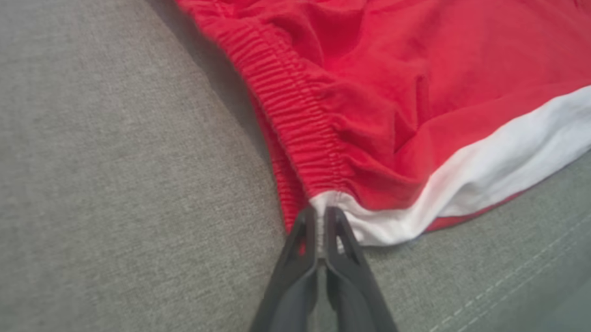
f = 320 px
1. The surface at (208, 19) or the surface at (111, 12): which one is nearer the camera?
the surface at (208, 19)
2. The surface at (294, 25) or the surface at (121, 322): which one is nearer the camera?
the surface at (121, 322)
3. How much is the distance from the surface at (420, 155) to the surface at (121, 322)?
approximately 11.8 centimeters
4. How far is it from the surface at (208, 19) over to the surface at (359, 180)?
approximately 8.7 centimeters
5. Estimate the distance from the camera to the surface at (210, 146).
approximately 12.8 centimeters
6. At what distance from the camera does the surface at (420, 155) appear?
approximately 12.7 centimeters
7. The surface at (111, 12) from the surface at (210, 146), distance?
approximately 9.5 centimeters
